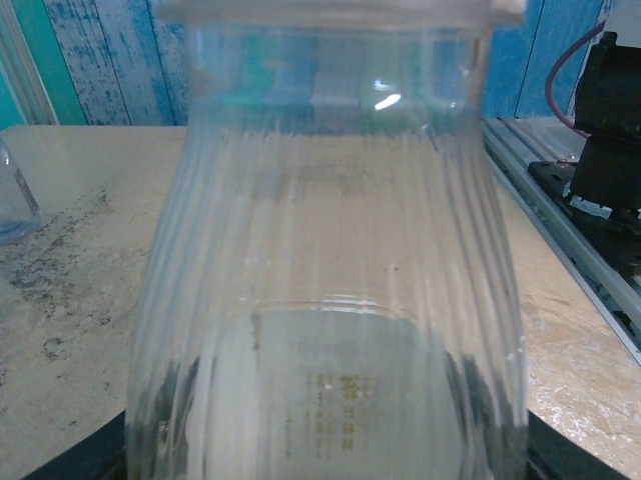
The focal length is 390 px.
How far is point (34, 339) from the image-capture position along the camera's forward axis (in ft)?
0.809

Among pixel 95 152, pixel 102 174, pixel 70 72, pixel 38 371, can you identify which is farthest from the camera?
pixel 70 72

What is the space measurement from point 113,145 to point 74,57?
0.216 meters

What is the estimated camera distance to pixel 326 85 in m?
0.294

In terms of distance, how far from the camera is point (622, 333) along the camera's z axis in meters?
0.248

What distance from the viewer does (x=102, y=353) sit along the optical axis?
23.7 cm

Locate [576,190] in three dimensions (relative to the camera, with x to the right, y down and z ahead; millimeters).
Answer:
(237, -47, 362)

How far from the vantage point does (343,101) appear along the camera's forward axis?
0.977 ft

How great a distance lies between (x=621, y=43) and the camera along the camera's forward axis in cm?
29.1

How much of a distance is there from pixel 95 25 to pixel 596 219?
716 millimetres

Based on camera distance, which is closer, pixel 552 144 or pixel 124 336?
pixel 124 336

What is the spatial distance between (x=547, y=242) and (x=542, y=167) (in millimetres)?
139

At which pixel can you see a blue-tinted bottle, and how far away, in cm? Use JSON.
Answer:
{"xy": [12, 195], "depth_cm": 32.7}

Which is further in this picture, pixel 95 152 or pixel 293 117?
pixel 95 152

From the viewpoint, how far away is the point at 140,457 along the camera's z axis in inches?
2.45

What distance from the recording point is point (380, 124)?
0.999ft

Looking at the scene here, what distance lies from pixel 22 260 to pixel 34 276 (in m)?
0.031

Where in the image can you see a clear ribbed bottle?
(321, 251)

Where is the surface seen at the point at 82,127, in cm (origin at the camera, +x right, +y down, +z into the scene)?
(-37.6, -17.8, 60.8)
